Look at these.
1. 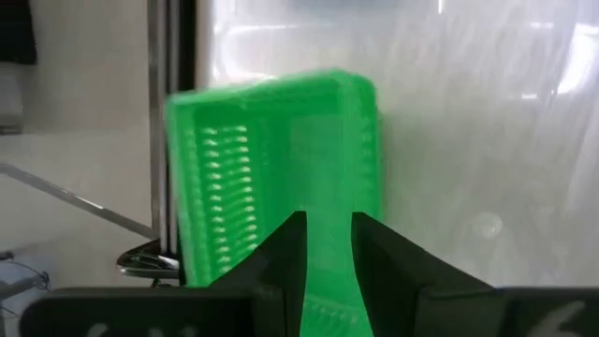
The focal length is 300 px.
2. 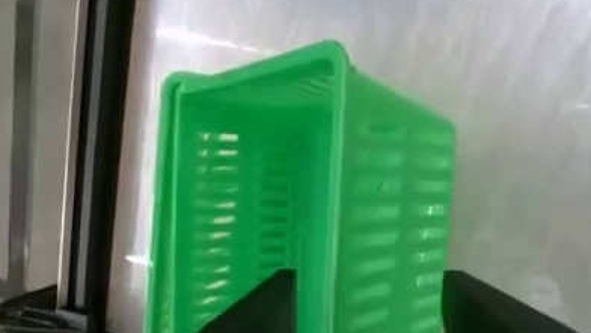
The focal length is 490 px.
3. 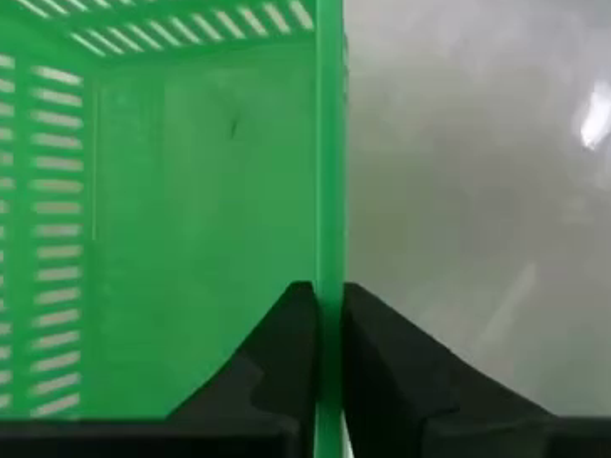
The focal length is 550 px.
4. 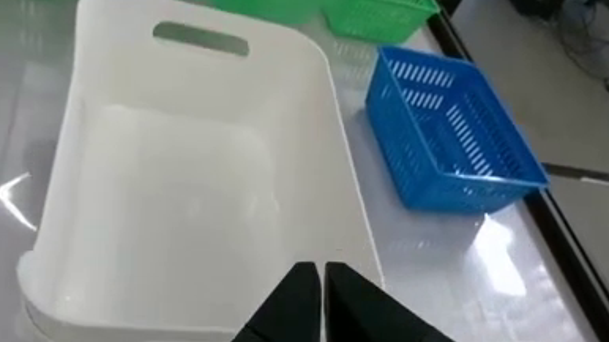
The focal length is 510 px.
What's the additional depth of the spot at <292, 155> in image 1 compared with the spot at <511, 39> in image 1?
48 millimeters
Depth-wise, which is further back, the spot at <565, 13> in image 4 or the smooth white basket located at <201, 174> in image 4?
the spot at <565, 13> in image 4
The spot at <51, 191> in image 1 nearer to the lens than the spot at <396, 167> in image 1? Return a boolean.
false
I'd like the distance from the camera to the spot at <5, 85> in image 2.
1540 millimeters
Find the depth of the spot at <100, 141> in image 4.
339 millimeters
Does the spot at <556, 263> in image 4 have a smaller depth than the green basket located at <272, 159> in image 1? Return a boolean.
false
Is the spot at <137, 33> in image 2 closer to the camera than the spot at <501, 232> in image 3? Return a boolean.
false
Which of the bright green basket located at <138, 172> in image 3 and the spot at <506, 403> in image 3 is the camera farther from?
the bright green basket located at <138, 172> in image 3
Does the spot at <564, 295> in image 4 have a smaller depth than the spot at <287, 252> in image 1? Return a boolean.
false
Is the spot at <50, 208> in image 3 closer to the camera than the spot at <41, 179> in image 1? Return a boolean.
true
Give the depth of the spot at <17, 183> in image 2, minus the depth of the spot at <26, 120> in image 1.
-634 millimeters
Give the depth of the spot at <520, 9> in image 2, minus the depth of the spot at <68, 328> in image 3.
34 millimeters
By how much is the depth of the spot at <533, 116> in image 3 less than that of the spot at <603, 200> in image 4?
2157 millimeters
